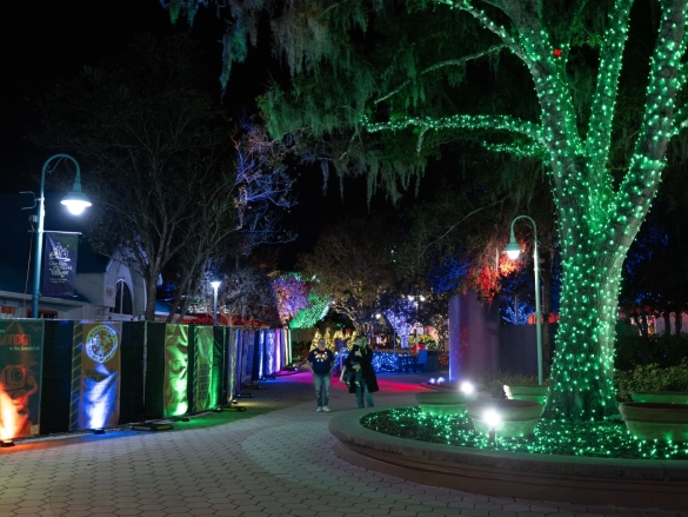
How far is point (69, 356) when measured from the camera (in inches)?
482

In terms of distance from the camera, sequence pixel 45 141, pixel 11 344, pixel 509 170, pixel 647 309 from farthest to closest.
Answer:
pixel 647 309 > pixel 45 141 > pixel 509 170 > pixel 11 344

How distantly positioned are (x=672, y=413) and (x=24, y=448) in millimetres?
9467

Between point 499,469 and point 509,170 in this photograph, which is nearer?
point 499,469

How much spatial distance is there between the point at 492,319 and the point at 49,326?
15.5 m

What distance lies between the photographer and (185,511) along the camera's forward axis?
6954 millimetres

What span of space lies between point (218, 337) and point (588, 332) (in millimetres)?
9965

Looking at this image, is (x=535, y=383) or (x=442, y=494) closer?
(x=442, y=494)

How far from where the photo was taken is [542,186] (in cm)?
1900

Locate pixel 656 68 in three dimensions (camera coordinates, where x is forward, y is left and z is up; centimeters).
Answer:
(1028, -454, 276)

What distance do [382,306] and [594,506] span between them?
4109 centimetres

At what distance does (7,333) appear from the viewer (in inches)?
438

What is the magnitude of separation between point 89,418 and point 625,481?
30.3 ft

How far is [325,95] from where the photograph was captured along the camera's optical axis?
41.7ft

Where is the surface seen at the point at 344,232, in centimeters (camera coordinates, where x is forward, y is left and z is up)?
(4572, 1, 171)

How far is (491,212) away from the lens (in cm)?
1957

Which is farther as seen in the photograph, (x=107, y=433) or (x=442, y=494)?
(x=107, y=433)

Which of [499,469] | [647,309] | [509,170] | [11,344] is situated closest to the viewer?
[499,469]

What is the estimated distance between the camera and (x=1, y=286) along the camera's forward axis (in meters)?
22.7

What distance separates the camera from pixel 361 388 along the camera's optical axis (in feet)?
52.2

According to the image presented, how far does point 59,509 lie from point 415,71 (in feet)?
29.9

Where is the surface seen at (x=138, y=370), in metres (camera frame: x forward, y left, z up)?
(13.76, 4.13, -2.24)

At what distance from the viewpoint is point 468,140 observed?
15.8 meters
